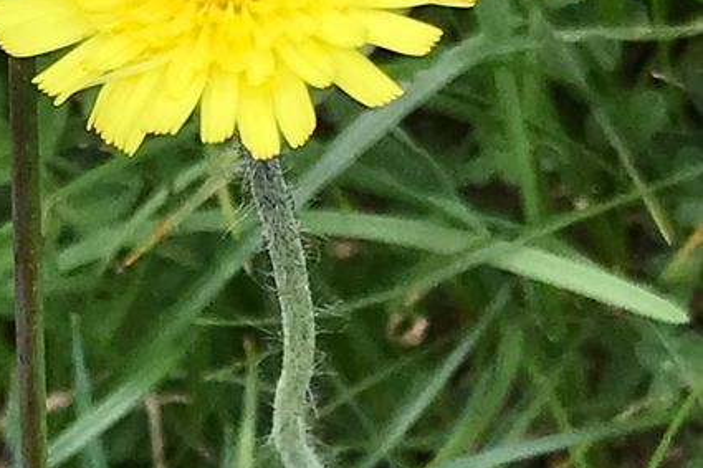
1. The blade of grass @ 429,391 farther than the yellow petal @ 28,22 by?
0.022 m.
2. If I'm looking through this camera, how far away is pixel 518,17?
0.145 m.
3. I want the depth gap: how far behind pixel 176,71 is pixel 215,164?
0.026 m.
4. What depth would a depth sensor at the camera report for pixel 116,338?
0.150 m.
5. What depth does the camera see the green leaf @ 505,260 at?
0.139 m.
